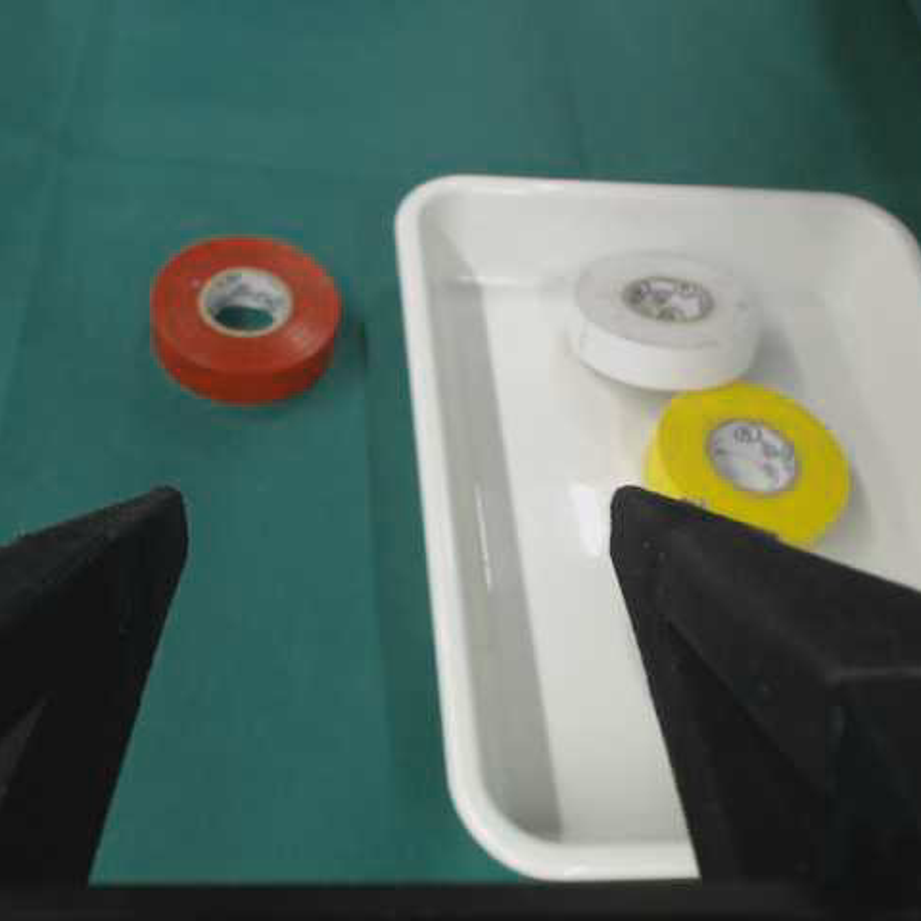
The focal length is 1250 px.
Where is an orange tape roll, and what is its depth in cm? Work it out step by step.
Position in the image: (244, 306)
Edge pixels: (152, 321), (338, 321)
Size in the image = 338 - 152 = 186 px
Real size ≈ 7.0 cm
Distance = focal length × real size / size in the image = 1250 × 7.0 / 186 = 47.0 cm
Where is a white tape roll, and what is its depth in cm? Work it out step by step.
Position in the image: (662, 321)
Edge pixels: (576, 307), (756, 337)
Size in the image = √((756 - 576)² + (337 - 307)²) = 182 px
Real size ≈ 6.9 cm
Distance = focal length × real size / size in the image = 1250 × 6.9 / 182 = 47.4 cm
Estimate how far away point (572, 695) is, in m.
0.414
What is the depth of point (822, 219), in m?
0.530
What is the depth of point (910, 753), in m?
0.079
